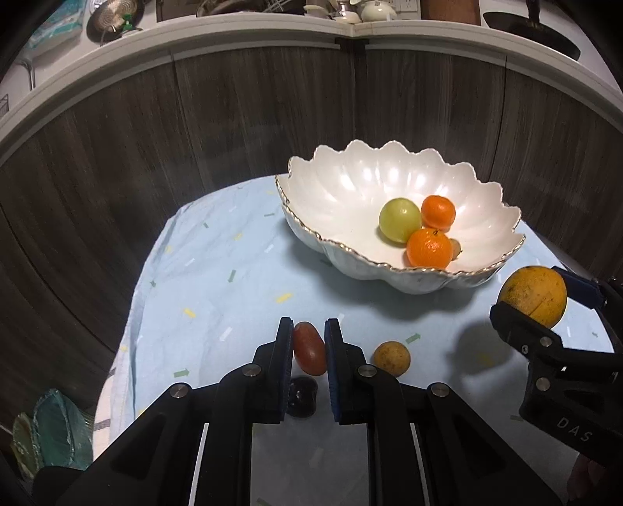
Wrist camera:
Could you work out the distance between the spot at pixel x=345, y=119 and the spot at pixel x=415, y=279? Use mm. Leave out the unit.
574
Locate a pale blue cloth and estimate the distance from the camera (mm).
x=218, y=272, 245 mm
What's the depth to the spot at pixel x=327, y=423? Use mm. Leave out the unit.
137
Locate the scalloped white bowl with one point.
x=339, y=195
